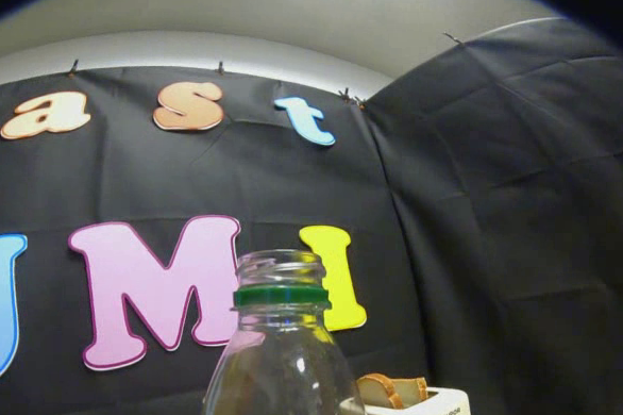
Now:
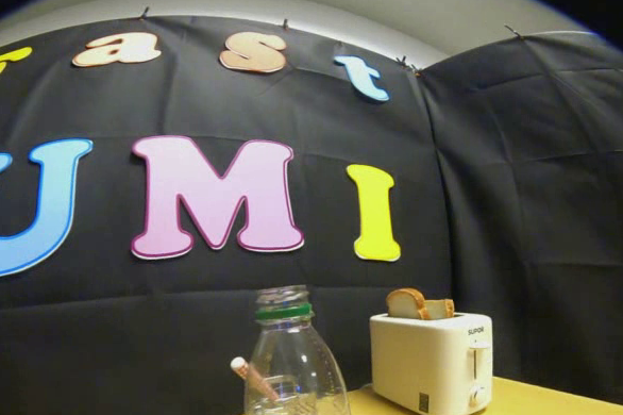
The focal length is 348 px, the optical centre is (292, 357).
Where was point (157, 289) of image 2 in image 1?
[120, 400]
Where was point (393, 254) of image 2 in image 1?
[360, 319]
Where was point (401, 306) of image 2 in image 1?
[370, 393]
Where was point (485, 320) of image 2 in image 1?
[460, 397]
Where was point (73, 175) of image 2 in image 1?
[12, 279]
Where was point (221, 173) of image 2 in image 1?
[165, 263]
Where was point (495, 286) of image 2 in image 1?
[470, 331]
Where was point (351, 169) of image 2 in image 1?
[304, 233]
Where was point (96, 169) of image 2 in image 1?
[35, 269]
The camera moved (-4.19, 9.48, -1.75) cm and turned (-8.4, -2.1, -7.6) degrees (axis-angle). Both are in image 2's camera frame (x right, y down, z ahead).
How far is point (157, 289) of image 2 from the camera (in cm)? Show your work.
Same point in image 1: (120, 400)
Lens distortion: too large to triangulate
Depth by eye ≈ 55.9 cm
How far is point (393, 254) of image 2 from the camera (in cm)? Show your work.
Same point in image 1: (360, 319)
Lens distortion: too large to triangulate
Depth by eye ≈ 83.6 cm
